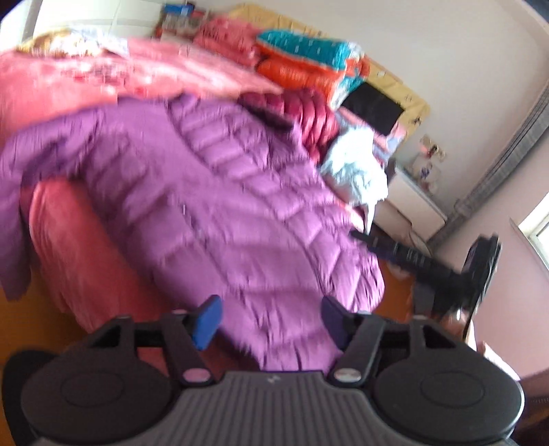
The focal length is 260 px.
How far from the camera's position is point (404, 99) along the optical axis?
1431 mm

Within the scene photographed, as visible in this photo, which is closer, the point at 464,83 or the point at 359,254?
the point at 359,254

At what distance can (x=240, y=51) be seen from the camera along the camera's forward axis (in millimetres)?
1349

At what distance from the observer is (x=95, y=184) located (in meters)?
0.270

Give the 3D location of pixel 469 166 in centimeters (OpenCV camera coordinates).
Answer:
(151.4, -57.3, 148.3)

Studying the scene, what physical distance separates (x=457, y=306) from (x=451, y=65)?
1997 mm

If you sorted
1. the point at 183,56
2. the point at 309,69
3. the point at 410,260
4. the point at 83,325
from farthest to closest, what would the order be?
1. the point at 309,69
2. the point at 183,56
3. the point at 83,325
4. the point at 410,260

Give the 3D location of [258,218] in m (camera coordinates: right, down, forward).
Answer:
(-0.022, -0.036, 0.394)

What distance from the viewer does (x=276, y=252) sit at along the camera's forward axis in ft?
1.187

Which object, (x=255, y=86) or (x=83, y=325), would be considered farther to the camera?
(x=255, y=86)

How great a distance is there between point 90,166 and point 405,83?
78.34 inches

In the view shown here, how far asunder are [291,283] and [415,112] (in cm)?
177.2

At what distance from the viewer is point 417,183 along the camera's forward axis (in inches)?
62.63

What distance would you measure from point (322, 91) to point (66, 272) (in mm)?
1450

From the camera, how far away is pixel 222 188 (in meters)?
0.396

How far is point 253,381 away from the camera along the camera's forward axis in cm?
6.0

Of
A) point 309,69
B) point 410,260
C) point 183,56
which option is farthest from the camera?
point 309,69

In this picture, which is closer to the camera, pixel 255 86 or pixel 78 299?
pixel 78 299

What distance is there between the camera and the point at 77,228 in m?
0.263

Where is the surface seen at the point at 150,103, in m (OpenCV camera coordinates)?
(-0.255, -0.288, 0.437)

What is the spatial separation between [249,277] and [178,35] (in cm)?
248.2

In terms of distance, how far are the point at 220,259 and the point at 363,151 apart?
2.356ft

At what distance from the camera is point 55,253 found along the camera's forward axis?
0.857 ft
